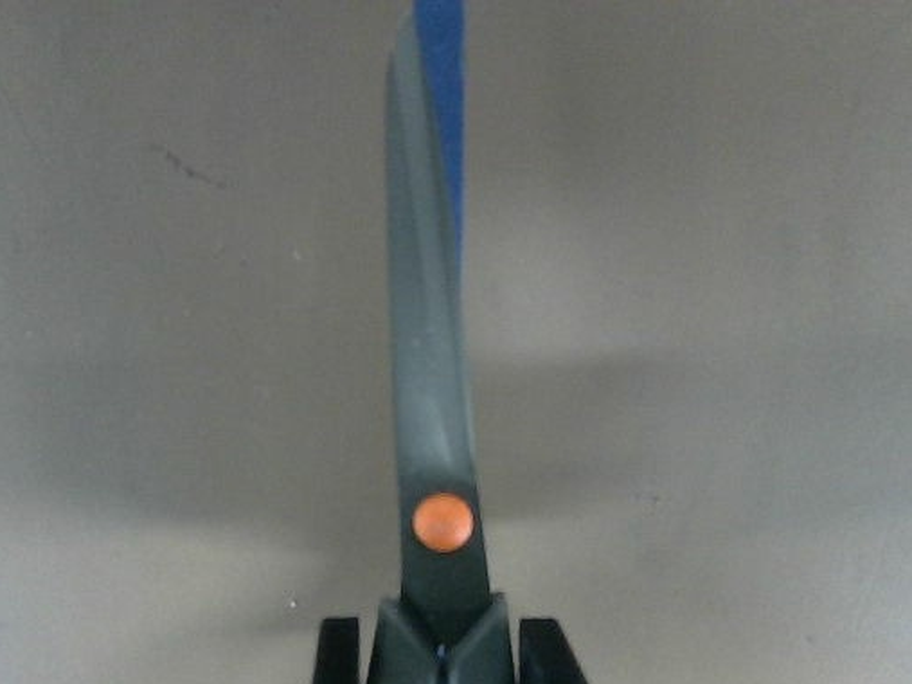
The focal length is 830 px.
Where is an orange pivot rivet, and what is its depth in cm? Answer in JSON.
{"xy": [441, 519], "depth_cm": 14.1}
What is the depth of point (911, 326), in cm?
18.2
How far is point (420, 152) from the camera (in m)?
0.130
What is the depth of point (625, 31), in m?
0.164
